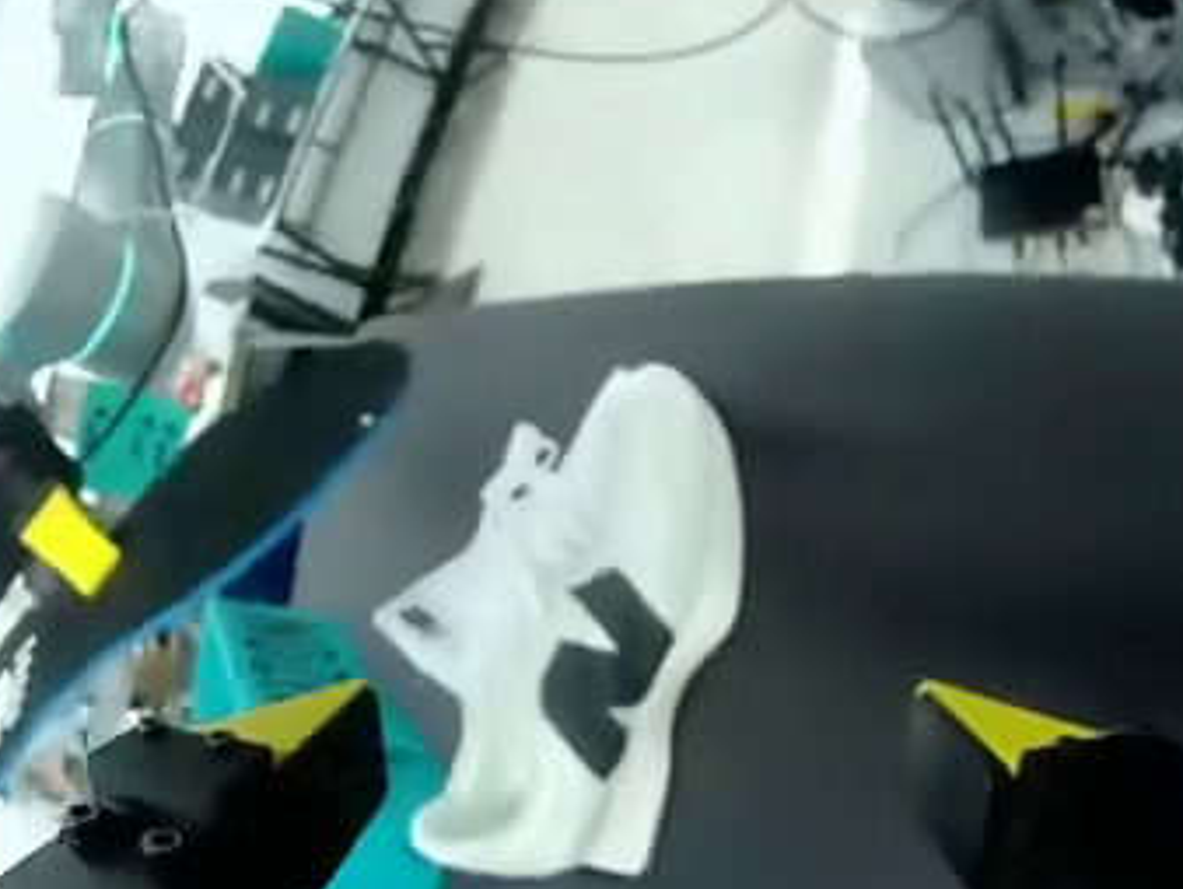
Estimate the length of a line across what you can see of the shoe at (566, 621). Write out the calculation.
Real size: about 14.0 cm
Edges: (436, 574), (699, 669)
Size in the image = sqrt((699 - 436)^2 + (669 - 574)^2) = 280 px
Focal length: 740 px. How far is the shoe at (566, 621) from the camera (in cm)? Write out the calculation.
Distance = focal length * real size / size in the image = 740 * 14.0 / 280 = 37.0 cm
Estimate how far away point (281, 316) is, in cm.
243.3
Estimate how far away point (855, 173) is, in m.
1.41
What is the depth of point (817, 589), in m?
0.34
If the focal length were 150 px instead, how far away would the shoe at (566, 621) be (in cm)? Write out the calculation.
Distance = focal length * real size / size in the image = 150 * 14.0 / 280 = 7.5 cm
